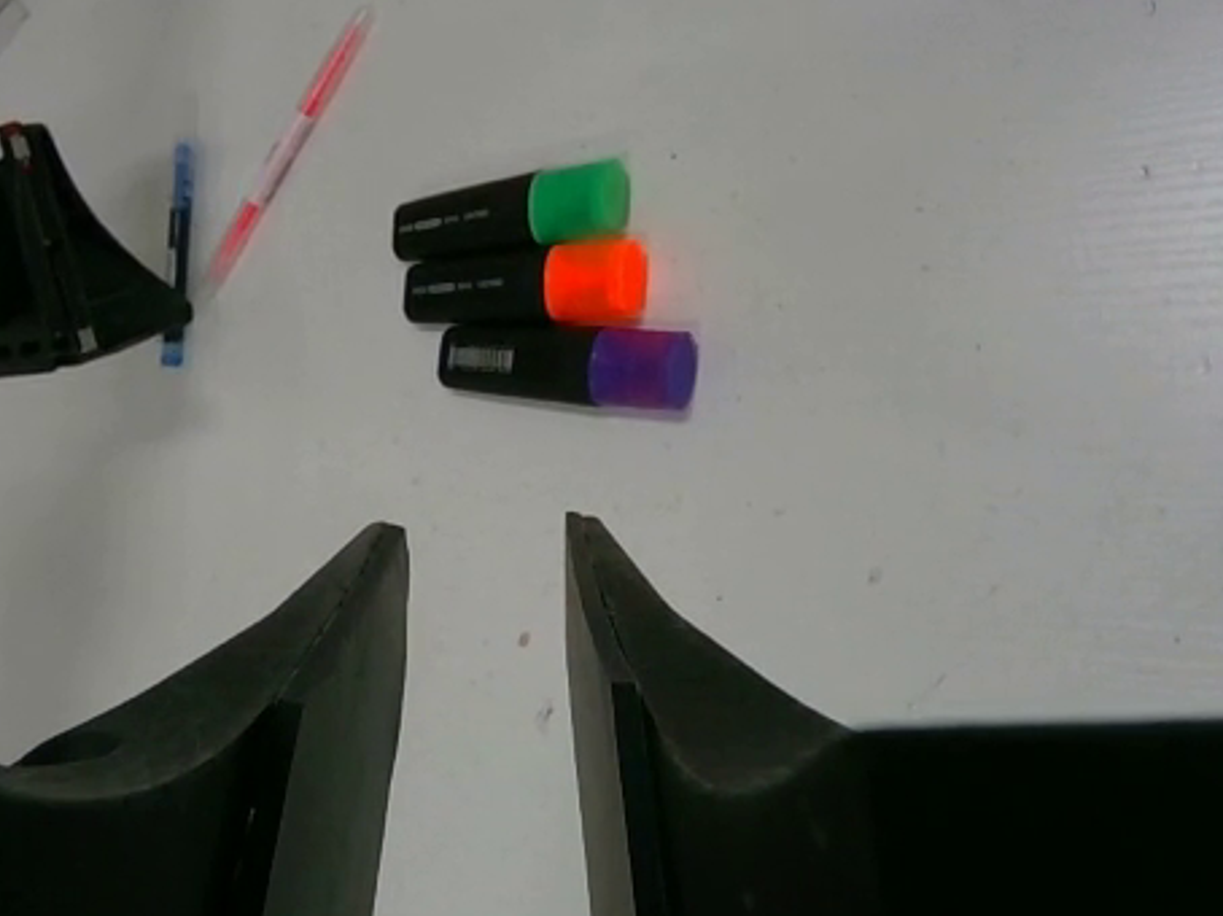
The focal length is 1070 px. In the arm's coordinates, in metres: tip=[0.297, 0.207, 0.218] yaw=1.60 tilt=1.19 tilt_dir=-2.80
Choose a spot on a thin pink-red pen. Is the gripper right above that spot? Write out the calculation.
Thin pink-red pen: pixel (335, 71)
Going straight down, the gripper lands at: (930, 578)
Gap right in the image ≈ -0.230 m
Gap up in the image ≈ 0.228 m
Image right, in the arm's axes = (cos(yaw), sin(yaw)) = (cos(1.60), sin(1.60)) = (-0.029, 1.000)
Image up, in the arm's axes = (-sin(yaw), cos(yaw)) = (-1.000, -0.029)
Move = gap right × image right + gap up × image up = -0.230 × (-0.029, 1.000) + 0.228 × (-1.000, -0.029) = (-0.221, -0.237) m
New position = tip + move = (0.297, 0.207) + (-0.221, -0.237) = (0.076, -0.030) m
Distance to move = √((-0.221)² + (-0.237)²) = 0.324 m
Lined up (within 0.02 m)? 0.324 ≥ 0.02, so no
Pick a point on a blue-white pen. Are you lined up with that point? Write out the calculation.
Blue-white pen: pixel (184, 146)
Going straight down, the gripper lands at: (930, 578)
Gap right in the image ≈ -0.345 m
Gap up in the image ≈ 0.227 m
Image right, in the arm's axes = (cos(yaw), sin(yaw)) = (cos(1.60), sin(1.60)) = (-0.029, 1.000)
Image up, in the arm's axes = (-sin(yaw), cos(yaw)) = (-1.000, -0.029)
Move = gap right × image right + gap up × image up = -0.345 × (-0.029, 1.000) + 0.227 × (-1.000, -0.029) = (-0.217, -0.352) m
New position = tip + move = (0.297, 0.207) + (-0.217, -0.352) = (0.080, -0.145) m
Distance to move = √((-0.217)² + (-0.352)²) = 0.414 m
Lined up (within 0.02 m)? 0.414 ≥ 0.02, so no
